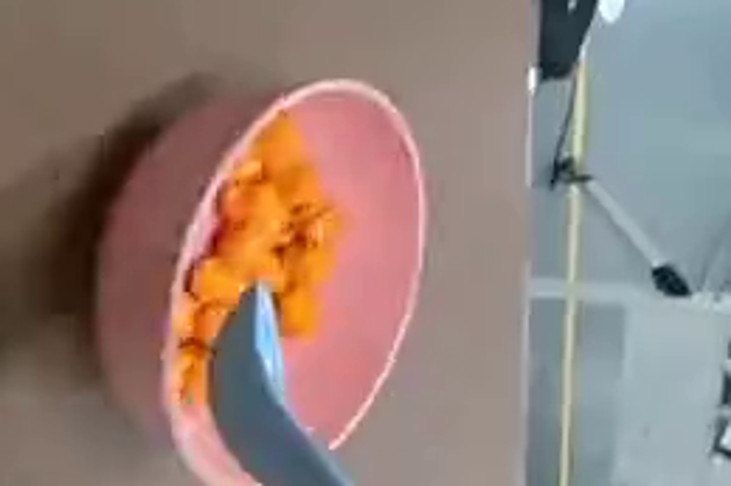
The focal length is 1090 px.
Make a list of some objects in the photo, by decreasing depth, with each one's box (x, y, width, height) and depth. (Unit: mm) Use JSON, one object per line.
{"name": "orange food piece", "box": [278, 287, 43, 50], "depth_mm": 402}
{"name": "orange food piece", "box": [284, 242, 53, 45], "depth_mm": 400}
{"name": "orange food piece", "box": [295, 205, 48, 45], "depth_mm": 398}
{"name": "orange food piece", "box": [270, 166, 59, 50], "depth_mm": 386}
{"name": "orange food piece", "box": [214, 222, 67, 59], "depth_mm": 375}
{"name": "orange food piece", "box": [253, 112, 53, 65], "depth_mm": 373}
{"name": "orange food piece", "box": [216, 177, 74, 48], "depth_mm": 370}
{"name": "orange food piece", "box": [172, 343, 36, 64], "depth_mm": 365}
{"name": "orange food piece", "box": [188, 256, 59, 50], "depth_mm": 364}

